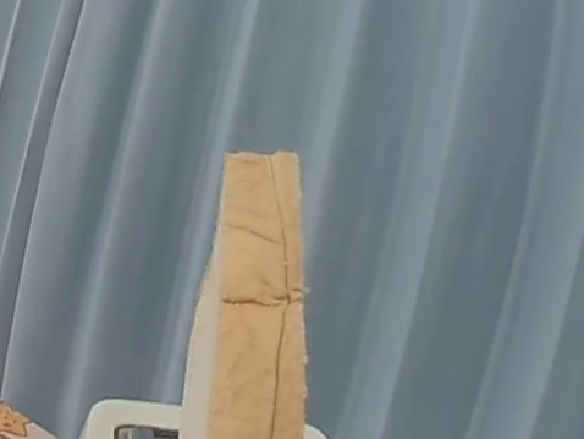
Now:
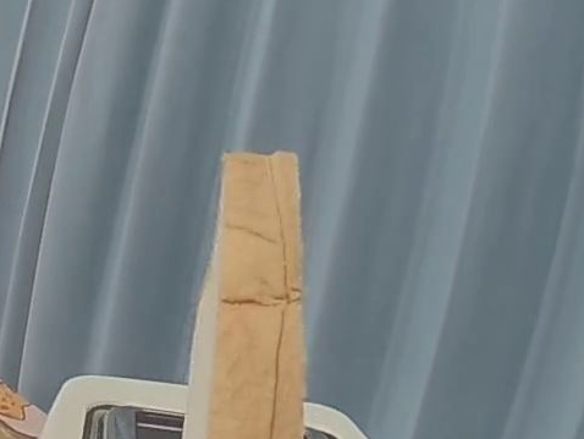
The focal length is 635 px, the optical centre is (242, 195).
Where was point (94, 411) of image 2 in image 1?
[119, 430]
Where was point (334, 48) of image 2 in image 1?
[306, 82]
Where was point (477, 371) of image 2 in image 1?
[438, 385]
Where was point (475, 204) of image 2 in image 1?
[437, 232]
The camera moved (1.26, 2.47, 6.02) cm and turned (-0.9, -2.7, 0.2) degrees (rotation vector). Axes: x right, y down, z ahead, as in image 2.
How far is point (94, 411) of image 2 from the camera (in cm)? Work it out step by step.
In image 1: (119, 430)
Lens distortion: too large to triangulate
Depth by eye ~ 23.5 cm
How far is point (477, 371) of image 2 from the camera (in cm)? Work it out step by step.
In image 1: (438, 385)
Lens distortion: too large to triangulate
Depth by eye ~ 80.6 cm
